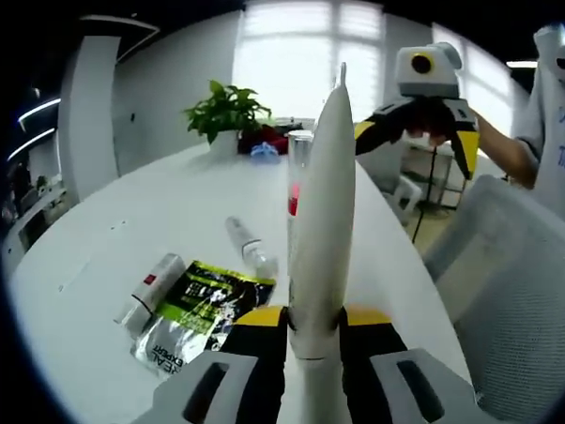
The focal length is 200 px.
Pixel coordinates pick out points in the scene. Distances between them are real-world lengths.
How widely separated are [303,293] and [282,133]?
4.128 ft

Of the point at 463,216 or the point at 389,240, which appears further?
the point at 389,240

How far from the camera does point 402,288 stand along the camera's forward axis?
0.644 feet

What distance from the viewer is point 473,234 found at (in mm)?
173

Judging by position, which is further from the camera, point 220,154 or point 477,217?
point 220,154

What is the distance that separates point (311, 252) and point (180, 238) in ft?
0.953

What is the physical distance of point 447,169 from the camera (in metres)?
1.822

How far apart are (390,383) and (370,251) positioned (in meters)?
0.247

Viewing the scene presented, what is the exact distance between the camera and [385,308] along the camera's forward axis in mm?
176

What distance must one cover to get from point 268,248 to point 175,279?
0.137m

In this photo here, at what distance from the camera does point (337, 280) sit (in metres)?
0.083

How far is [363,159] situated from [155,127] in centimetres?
252.8

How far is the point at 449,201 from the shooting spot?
78.65 inches

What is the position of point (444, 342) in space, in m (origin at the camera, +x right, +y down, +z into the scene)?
(0.160, 0.133, 0.117)

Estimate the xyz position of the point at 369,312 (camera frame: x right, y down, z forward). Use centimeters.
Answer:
(4.4, 5.2, 8.6)

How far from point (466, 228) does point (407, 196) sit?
3.804 ft

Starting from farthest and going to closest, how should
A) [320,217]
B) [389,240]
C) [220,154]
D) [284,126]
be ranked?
[284,126] → [220,154] → [389,240] → [320,217]

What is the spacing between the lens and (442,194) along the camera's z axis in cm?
197.8

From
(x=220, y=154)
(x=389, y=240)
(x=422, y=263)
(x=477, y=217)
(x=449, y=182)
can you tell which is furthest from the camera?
(x=449, y=182)

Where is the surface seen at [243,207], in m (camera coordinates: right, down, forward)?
(-0.079, -0.009, 0.400)

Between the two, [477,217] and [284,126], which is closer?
[477,217]

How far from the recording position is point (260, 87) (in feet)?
6.169

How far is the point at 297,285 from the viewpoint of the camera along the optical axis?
0.287ft
